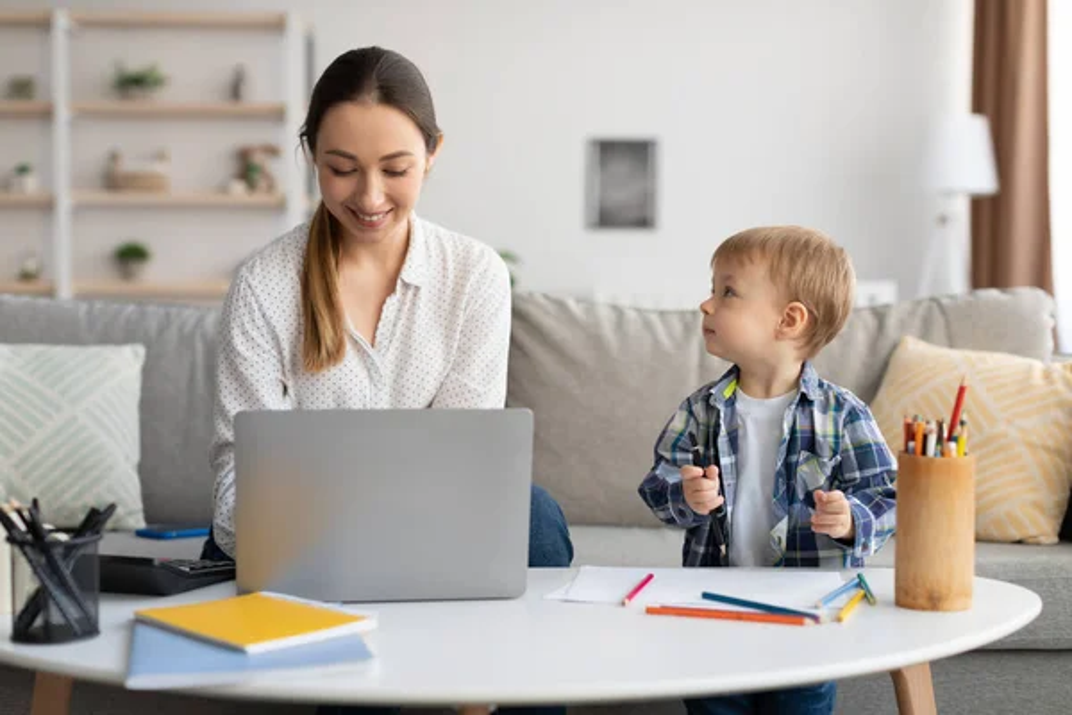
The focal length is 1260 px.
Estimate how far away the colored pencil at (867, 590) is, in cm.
122.5
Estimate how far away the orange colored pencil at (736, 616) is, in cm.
114.0
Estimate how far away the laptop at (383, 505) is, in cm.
116.7
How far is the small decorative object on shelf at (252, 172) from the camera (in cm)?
528.1
